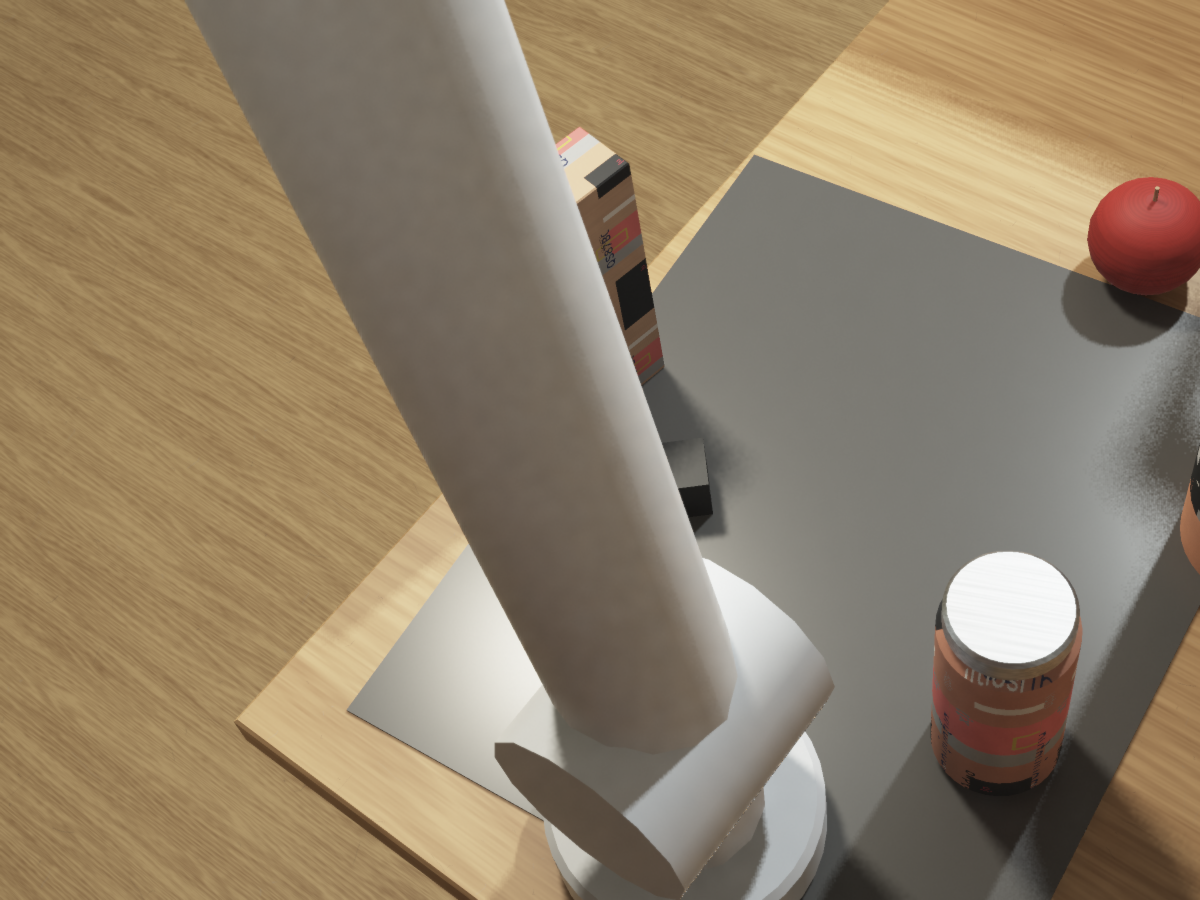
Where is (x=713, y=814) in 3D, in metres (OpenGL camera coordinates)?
(0.049, -0.157, -0.773)

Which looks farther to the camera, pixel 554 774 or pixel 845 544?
pixel 845 544

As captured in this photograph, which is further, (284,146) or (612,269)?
(612,269)

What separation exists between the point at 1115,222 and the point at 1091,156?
118mm

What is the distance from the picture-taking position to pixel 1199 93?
1144 millimetres

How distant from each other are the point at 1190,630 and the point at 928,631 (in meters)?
0.135

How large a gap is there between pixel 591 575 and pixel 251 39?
259mm

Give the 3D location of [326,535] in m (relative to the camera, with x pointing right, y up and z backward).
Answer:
(-0.296, -0.093, -1.949)

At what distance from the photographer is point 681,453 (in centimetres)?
100.5

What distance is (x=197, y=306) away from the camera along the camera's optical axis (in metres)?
2.156

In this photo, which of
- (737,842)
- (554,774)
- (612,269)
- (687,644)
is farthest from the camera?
(612,269)

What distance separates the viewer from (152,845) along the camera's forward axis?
1.774 meters

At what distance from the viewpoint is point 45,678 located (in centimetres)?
189.6

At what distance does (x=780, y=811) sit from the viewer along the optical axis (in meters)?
0.877

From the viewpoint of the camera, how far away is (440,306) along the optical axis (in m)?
0.547

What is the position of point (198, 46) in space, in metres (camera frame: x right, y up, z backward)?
(-0.538, 0.541, -2.412)

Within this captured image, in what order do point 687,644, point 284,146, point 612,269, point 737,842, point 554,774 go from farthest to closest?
point 612,269
point 737,842
point 554,774
point 687,644
point 284,146

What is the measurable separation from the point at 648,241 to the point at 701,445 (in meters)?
1.139

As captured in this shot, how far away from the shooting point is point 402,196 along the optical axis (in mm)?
512

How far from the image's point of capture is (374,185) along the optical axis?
1.671ft

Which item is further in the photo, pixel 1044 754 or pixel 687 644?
pixel 1044 754

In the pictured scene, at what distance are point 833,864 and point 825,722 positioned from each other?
7.7 centimetres

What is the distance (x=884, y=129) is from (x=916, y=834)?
1.573 feet
